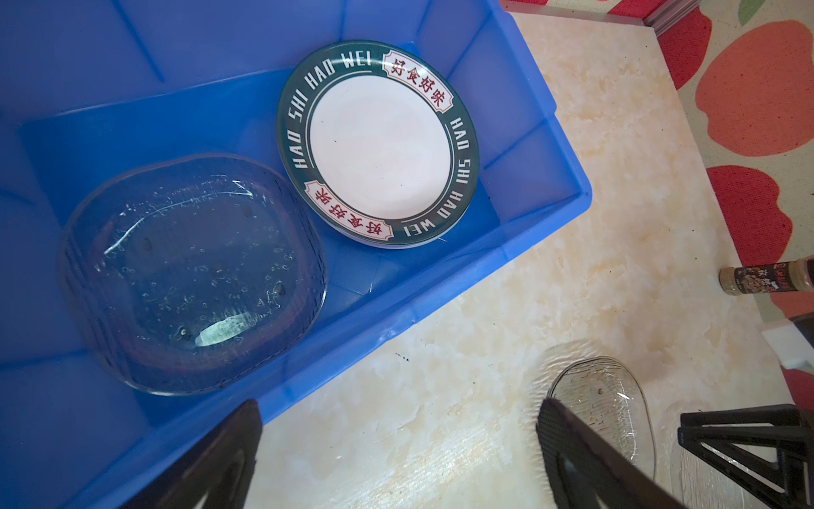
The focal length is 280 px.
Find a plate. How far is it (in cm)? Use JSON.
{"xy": [377, 140], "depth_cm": 25.7}
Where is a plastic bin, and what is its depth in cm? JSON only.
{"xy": [117, 62], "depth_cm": 19.1}
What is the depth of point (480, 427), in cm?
26.5
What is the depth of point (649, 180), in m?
0.420
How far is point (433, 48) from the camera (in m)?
0.288
